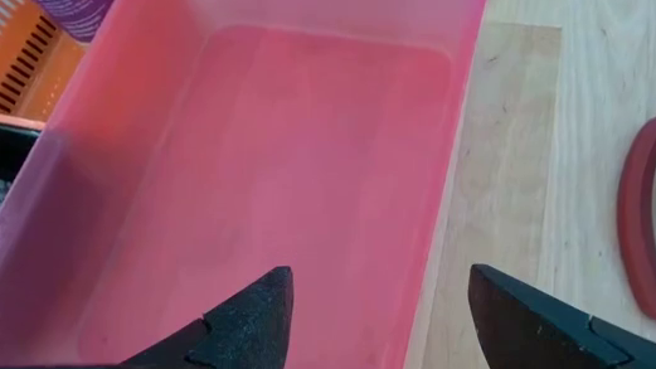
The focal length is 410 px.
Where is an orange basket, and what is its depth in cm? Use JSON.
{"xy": [8, 57], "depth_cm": 26.5}
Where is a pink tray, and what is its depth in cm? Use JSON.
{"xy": [241, 155], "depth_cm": 24.6}
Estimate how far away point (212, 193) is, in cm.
24.1
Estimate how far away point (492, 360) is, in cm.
9.2
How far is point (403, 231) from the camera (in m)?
0.217
